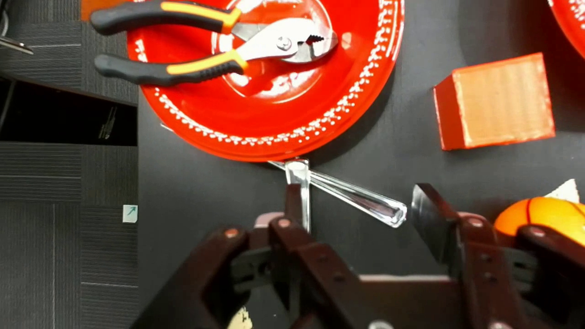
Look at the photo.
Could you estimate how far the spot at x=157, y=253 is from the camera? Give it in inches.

10.8 inches.

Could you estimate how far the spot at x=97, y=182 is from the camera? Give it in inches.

46.2 inches.

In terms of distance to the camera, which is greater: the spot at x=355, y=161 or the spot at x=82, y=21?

The spot at x=82, y=21.

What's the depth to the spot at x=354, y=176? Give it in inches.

10.0 inches.

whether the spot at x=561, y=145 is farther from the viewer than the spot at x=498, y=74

Yes.

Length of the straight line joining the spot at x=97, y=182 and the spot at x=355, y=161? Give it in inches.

46.4 inches.

